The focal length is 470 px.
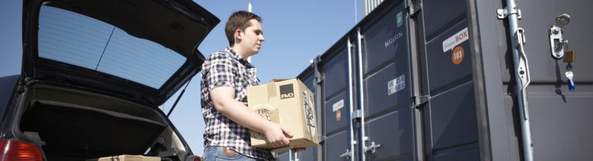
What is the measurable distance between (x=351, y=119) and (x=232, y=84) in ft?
10.2

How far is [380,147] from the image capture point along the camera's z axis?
441 centimetres

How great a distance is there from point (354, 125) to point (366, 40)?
91cm

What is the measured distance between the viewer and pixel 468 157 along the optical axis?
3146mm

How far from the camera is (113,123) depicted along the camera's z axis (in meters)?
3.57

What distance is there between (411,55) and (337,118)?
5.97 feet

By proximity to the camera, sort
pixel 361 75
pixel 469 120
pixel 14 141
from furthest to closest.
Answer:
pixel 361 75, pixel 469 120, pixel 14 141

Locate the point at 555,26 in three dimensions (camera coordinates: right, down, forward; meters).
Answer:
(1.59, -0.33, 2.88)

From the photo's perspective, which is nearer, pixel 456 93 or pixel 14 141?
pixel 14 141

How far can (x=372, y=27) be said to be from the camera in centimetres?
479

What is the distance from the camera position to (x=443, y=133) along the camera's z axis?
11.4 ft

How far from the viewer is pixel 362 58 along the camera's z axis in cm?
492

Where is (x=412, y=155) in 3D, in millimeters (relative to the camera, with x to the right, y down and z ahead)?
(963, 625, 3895)

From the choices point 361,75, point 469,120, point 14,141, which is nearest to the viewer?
point 14,141

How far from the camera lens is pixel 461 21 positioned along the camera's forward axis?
3.39 metres

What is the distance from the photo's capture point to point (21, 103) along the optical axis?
2.90 m

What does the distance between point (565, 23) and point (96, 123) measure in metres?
3.28

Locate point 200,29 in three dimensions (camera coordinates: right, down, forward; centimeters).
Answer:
(-67, -36, 327)

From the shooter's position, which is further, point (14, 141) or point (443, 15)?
point (443, 15)

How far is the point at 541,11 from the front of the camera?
2941 mm

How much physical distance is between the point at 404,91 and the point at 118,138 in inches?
94.9

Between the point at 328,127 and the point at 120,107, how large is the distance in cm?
283

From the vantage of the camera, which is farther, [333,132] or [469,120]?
[333,132]
